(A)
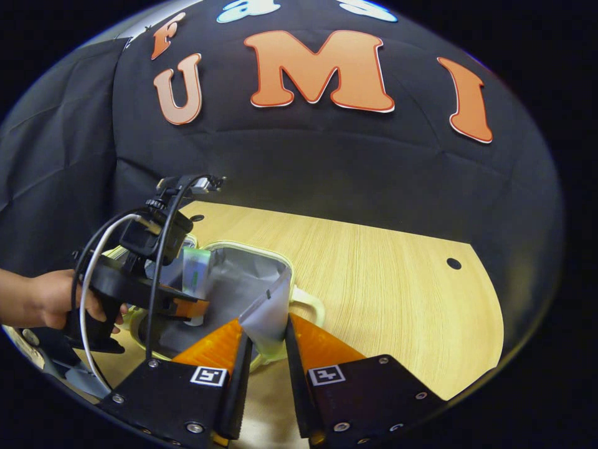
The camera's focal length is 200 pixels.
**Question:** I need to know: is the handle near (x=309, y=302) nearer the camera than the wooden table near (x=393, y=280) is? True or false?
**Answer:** True

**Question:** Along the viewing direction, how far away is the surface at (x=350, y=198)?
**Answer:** 53.9 cm

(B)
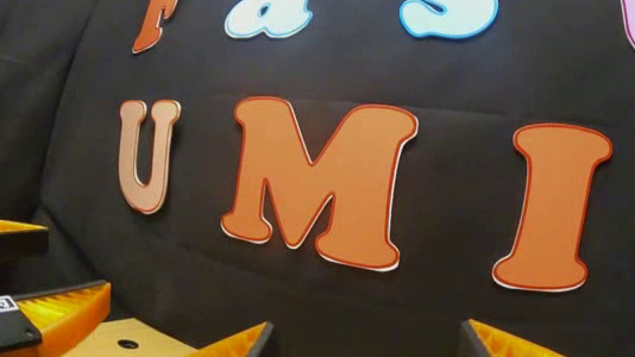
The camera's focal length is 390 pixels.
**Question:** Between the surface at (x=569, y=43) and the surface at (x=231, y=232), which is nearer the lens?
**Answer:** The surface at (x=569, y=43)

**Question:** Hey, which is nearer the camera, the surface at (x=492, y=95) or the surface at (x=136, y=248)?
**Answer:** The surface at (x=492, y=95)

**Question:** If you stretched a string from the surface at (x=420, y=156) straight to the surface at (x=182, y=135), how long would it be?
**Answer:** 51.8 cm

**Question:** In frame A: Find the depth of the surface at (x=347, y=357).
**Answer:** 7.8 cm

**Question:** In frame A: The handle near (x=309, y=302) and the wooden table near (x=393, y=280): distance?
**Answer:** 21.4 cm

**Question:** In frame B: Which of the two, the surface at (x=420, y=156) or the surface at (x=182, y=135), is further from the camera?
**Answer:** The surface at (x=182, y=135)

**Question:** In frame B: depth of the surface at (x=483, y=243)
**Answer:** 51.0 cm

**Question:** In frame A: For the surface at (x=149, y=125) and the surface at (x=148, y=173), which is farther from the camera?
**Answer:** The surface at (x=148, y=173)

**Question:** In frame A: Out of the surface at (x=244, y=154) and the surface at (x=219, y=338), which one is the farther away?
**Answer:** The surface at (x=244, y=154)

